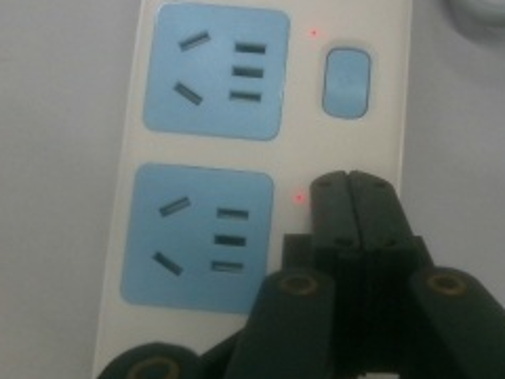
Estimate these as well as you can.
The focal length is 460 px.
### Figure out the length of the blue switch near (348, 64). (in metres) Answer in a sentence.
In the real world, the longest dimension of the blue switch near (348, 64) is about 0.018 metres.

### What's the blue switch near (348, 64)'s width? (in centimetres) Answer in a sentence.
The real-world width of the blue switch near (348, 64) is close to 1.1 centimetres.

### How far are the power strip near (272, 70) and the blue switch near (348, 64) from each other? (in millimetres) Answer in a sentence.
The straight-line distance between the power strip near (272, 70) and the blue switch near (348, 64) is 19 millimetres.

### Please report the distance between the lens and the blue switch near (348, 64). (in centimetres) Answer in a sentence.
From the lens, the blue switch near (348, 64) is about 11.7 centimetres away.

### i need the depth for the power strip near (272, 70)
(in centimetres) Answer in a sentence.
The range from the camera to the power strip near (272, 70) is 11.6 centimetres.

